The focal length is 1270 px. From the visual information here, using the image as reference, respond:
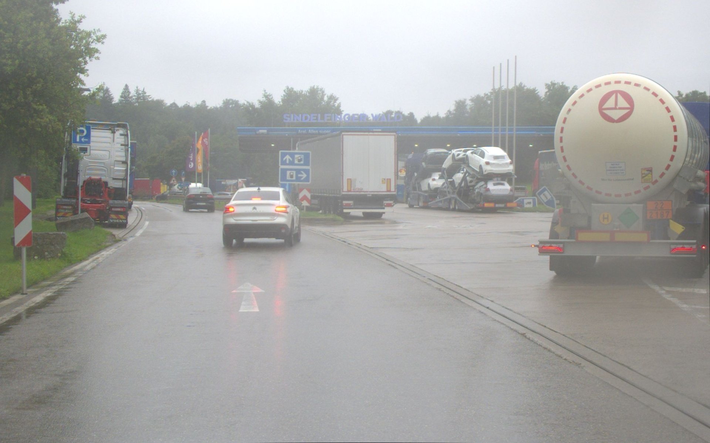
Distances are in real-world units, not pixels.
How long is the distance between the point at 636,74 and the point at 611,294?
152 inches

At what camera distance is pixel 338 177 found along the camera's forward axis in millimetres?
57268

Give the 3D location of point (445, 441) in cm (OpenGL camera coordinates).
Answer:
(56, -134, -761)

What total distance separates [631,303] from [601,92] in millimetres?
4451

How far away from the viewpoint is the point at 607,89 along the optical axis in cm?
1974

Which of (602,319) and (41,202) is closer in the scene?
(602,319)

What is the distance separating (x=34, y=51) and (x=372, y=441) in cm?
2545

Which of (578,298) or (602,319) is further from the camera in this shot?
(578,298)

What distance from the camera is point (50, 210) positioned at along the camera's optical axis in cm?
1798

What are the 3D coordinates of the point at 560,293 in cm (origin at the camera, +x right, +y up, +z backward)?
(291, -107, -1780)

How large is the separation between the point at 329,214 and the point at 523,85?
34.2 metres

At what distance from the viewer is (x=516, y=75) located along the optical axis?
65.9 feet

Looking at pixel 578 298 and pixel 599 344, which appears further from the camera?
pixel 578 298

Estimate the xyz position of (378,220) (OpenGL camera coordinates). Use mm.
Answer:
(1172, -183, -57364)

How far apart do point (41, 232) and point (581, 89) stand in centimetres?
854

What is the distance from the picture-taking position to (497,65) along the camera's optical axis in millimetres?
19951

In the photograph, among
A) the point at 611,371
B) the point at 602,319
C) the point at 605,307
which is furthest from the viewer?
the point at 605,307

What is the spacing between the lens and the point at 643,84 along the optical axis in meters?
19.7

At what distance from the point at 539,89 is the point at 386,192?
37462 mm

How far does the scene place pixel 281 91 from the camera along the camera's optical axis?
59.8 metres

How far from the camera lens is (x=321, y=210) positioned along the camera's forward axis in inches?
2221

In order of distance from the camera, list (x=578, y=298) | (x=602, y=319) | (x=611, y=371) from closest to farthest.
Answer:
1. (x=611, y=371)
2. (x=602, y=319)
3. (x=578, y=298)

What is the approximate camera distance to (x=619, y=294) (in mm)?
17759
